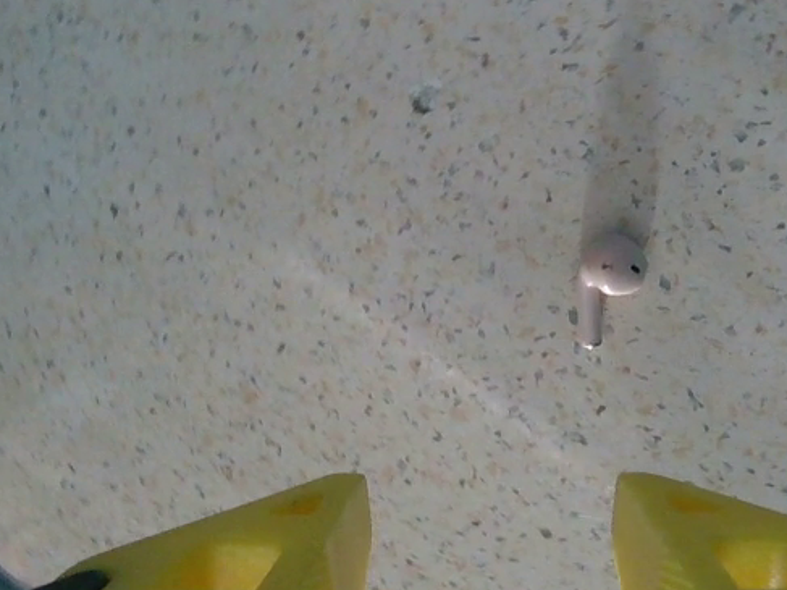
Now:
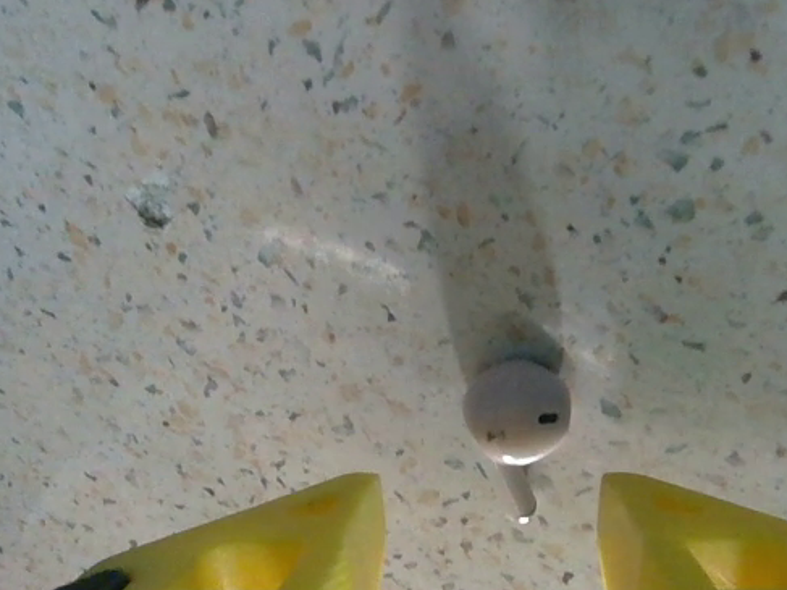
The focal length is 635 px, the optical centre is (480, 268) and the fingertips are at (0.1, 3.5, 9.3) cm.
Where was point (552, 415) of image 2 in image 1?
[637, 268]
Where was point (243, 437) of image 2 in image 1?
[411, 268]
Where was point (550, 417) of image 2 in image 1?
[636, 269]
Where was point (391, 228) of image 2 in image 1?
[570, 142]
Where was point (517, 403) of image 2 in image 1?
[618, 257]
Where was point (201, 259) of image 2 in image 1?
[440, 139]
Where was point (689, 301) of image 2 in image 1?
[728, 219]
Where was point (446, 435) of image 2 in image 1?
[555, 286]
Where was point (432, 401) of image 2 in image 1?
[554, 260]
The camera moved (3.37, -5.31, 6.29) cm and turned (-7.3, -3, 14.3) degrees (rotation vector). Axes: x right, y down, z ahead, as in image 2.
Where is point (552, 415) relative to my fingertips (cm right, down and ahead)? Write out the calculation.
In image 1: (637, 268)
Lens distortion: small
Corrected for the turn = (637, 268) rotated by (7.3, 3, -14.3) degrees = (659, 143)
Parallax in y = 143 − 415 = -272 px
Pixels from centre = 143 − 268 = -125 px
Depth = (focal length × move down − pixels from centre × move ahead) / parallax = (635 × (-5.31) − (-125) × 6.29) / (-272) = (-3371.85 − (-786.25)) / (-272) = -2585.6 / (-272) = 9.5 cm
Right of the camera = (x − centre x) × depth / focal length = (552 − 480) × 9.5 / 635 = 1.1 cm
Down from the camera = (y − centre y) × depth / focal length = (415 − 268) × 9.5 / 635 = 2.2 cm
Offset = (right, down, depth) − fingertips = (1.1, 2.2, 9.5) − (0.1, 3.5, 9.3) = (1.0, -1.3, 0.2) cm
If I closed now, would that point be between the fingertips? maybe
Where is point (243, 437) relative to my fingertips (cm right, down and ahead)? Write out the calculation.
In image 1: (411, 268)
Lens distortion: small
Corrected for the turn = (411, 268) rotated by (7.3, 3, -14.3) degrees = (436, 201)
Parallax in y = 201 − 437 = -236 px
Pixels from centre = 201 − 268 = -67 px
Depth = (focal length × move down − pixels from centre × move ahead) / parallax = (635 × (-5.31) − (-67) × 6.29) / (-236) = (-3371.85 − (-421.43)) / (-236) = -2950.42 / (-236) = 12.5 cm
Right of the camera = (x − centre x) × depth / focal length = (243 − 480) × 12.5 / 635 = -4.7 cm
Down from the camera = (y − centre y) × depth / focal length = (437 − 268) × 12.5 / 635 = 3.3 cm
Offset = (right, down, depth) − fingertips = (-4.7, 3.3, 12.5) − (0.1, 3.5, 9.3) = (-4.8, -0.2, 3.2) cm
If I closed now, would that point be between the fingertips? no
